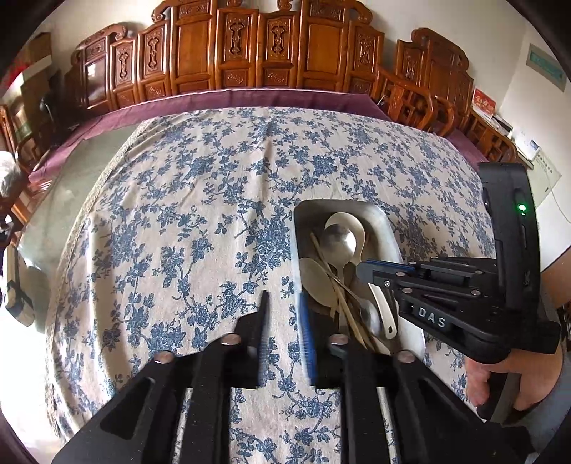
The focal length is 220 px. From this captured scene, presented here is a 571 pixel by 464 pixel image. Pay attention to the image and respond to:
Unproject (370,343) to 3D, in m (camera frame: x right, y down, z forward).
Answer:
(0.095, 0.112, 0.214)

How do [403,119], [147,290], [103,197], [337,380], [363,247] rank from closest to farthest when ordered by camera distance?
[337,380] < [147,290] < [363,247] < [103,197] < [403,119]

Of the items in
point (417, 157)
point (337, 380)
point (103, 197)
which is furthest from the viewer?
point (417, 157)

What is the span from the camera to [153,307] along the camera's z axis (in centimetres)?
22.4

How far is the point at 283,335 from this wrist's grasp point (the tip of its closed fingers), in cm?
11.4

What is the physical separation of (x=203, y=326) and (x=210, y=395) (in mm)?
187

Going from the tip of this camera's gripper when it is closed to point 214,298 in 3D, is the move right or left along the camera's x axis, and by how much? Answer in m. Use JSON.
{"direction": "left", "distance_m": 0.082}

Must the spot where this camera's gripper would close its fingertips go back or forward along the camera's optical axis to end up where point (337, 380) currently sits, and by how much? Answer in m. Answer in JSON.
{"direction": "back", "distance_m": 0.061}

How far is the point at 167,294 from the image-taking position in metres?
0.235

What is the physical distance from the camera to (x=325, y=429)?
16.6 centimetres

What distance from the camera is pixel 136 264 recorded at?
0.824ft

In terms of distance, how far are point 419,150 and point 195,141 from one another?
579 mm

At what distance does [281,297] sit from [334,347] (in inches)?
6.74

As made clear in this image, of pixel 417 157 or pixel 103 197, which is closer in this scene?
pixel 103 197

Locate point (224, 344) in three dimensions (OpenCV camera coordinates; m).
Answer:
(-0.025, 0.041, 0.080)

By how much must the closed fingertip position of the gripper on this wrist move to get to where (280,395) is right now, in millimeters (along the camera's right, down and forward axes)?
(-5, 122, 56)

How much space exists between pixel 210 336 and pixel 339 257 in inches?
6.91

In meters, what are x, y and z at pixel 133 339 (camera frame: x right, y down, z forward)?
(-0.181, 0.115, 0.196)

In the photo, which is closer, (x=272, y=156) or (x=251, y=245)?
(x=251, y=245)

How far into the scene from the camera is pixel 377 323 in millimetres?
224

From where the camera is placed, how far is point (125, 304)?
219 millimetres

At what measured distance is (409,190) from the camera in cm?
38.3

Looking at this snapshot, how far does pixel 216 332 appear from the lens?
0.718 feet

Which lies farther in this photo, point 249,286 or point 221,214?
point 221,214

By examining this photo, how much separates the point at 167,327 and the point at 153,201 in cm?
21.2

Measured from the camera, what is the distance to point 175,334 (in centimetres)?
21.0

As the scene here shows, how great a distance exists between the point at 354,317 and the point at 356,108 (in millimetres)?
1003
